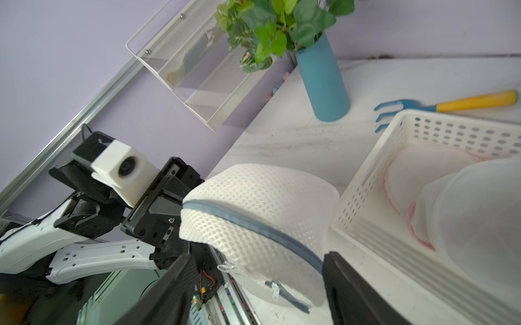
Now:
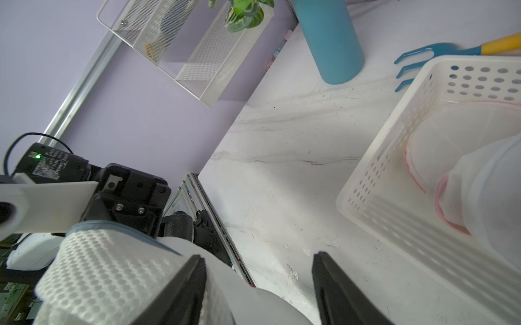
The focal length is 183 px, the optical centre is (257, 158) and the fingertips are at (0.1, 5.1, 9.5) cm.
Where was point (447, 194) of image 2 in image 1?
[416, 216]
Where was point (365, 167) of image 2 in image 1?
[352, 191]
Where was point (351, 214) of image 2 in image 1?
[342, 230]
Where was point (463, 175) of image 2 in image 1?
[426, 200]
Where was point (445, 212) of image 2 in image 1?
[415, 231]
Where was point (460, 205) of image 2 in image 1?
[426, 225]
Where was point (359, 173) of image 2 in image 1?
[347, 195]
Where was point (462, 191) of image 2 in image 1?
[426, 213]
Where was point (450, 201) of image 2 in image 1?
[418, 221]
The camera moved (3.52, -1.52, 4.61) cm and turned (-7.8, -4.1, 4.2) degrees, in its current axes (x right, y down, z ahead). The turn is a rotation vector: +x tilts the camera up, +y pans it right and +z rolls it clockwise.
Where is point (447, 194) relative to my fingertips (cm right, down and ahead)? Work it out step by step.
Match in image 1: (416, 216)
Lens distortion: small, but non-square pixels can throw off triangulation
Depth: about 22.0 cm
Right of the camera: about 23.0 cm
Down from the camera: about 4.1 cm
From the fingertips = (right, down, depth) - fingertips = (23.0, 4.1, 22.0) - (0.1, 5.1, 9.5) = (22.9, -1.0, 12.5) cm
If I closed now, would that point be between the fingertips? no
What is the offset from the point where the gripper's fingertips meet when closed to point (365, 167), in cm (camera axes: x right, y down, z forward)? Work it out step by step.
Match in image 1: (352, 191)
Lens distortion: small
Without the rotation = (352, 191) rotated by (7.8, 4.1, -4.2) degrees = (369, 159)
Disparity in y = 159 - 167 = -8 px, too small to triangulate
Depth: about 26.7 cm
Right of the camera = (x - centre x) * depth / focal length = (365 - 257) * 26.7 / 183 = 15.8 cm
Down from the camera = (y - centre y) * depth / focal length = (167 - 158) * 26.7 / 183 = 1.3 cm
From the fingertips = (right, down, depth) - fingertips = (15.8, 1.3, 26.7) - (0.1, 5.1, 9.5) = (15.7, -3.8, 17.2) cm
If I closed now, would that point be between the fingertips? no
